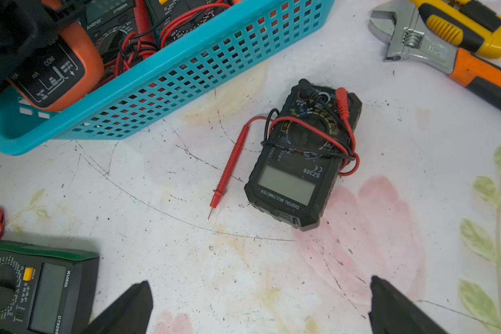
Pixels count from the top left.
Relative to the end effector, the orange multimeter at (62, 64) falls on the left.
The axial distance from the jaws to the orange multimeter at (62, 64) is 15cm.
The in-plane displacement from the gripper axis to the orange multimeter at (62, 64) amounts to 17cm left and 7cm up.
